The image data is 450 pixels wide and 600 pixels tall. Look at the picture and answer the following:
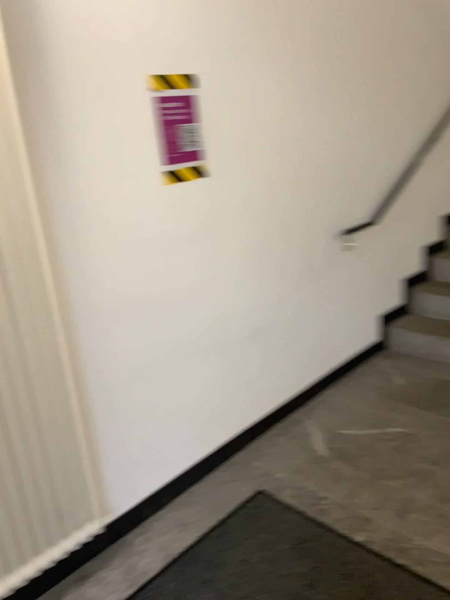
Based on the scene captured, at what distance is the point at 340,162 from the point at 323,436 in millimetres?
1381

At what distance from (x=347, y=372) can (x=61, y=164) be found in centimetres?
208

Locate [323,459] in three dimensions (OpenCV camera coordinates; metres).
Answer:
(0.45, 0.74, 2.22)

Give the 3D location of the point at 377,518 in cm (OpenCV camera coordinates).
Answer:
(57, 84, 186)

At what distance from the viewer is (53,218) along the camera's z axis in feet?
5.00

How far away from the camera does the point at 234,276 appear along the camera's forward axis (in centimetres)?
214

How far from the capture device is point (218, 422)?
2205 millimetres

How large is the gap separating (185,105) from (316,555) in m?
1.66

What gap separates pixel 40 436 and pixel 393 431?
1.63 m

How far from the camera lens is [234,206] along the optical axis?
207 cm

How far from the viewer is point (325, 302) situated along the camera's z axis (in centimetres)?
266

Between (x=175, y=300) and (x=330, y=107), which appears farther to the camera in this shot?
(x=330, y=107)

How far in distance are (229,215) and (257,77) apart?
583 millimetres

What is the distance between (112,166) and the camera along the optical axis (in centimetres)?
165

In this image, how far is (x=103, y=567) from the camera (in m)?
1.75

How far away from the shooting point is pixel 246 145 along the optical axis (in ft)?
6.79

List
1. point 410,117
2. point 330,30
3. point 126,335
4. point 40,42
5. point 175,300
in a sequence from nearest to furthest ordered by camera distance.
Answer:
point 40,42
point 126,335
point 175,300
point 330,30
point 410,117

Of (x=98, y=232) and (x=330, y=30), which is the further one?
(x=330, y=30)

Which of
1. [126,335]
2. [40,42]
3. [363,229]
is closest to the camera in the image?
[40,42]

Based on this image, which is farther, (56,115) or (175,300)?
(175,300)

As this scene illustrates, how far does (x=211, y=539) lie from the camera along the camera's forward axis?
5.96ft

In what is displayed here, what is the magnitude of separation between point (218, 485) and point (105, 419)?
632 millimetres

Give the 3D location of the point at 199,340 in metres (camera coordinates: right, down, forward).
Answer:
(-0.10, 0.19, 2.05)
